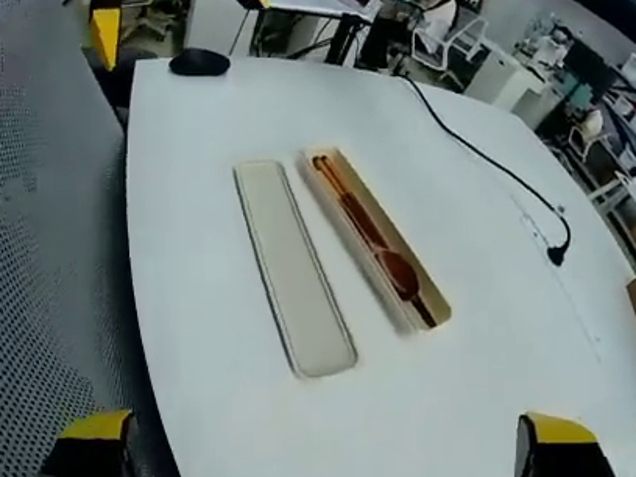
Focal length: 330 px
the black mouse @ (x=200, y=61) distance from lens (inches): 17.9
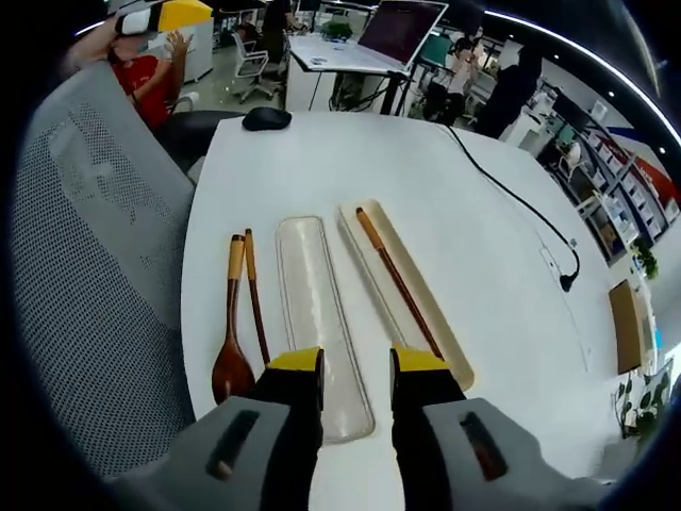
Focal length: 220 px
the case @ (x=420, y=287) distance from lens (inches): 8.8
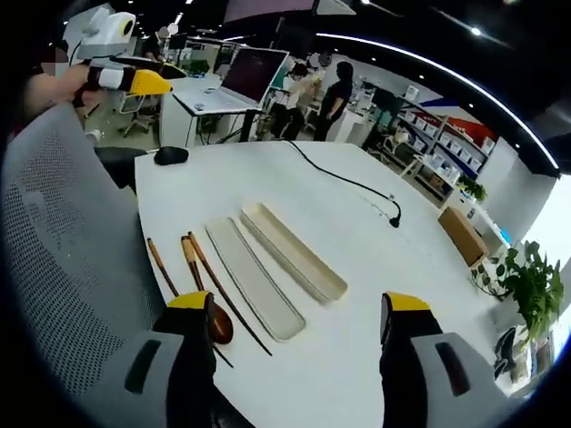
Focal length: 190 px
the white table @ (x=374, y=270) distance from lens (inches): 14.7
